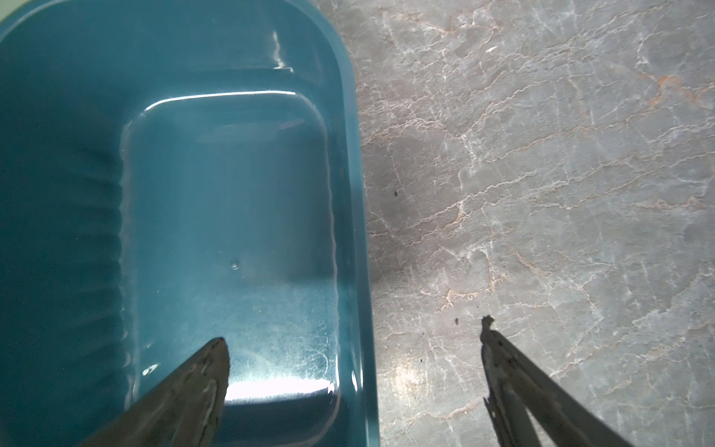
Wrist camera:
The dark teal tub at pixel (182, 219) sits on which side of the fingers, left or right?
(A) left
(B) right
(A) left

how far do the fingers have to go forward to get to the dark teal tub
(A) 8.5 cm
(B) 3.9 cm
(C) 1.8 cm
(A) 8.5 cm

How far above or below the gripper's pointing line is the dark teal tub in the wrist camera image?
up by 1.2 cm

